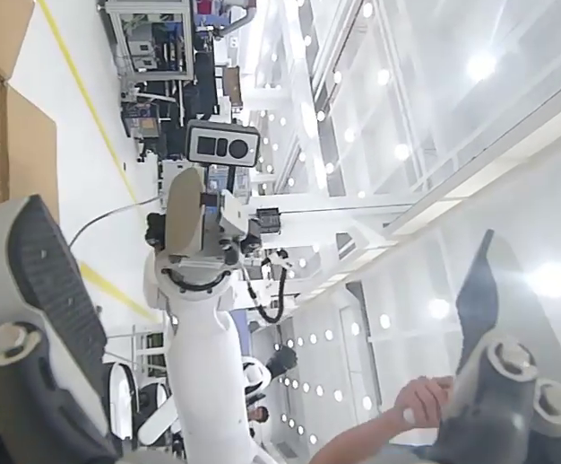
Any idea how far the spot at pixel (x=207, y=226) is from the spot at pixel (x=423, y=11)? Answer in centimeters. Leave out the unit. 648
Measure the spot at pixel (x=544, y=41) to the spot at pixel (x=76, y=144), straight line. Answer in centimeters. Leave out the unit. 423
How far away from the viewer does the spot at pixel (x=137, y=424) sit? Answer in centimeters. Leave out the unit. 328
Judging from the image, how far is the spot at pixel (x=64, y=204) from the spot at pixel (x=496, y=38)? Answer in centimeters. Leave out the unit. 448
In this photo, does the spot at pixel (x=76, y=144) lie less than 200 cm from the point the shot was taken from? No
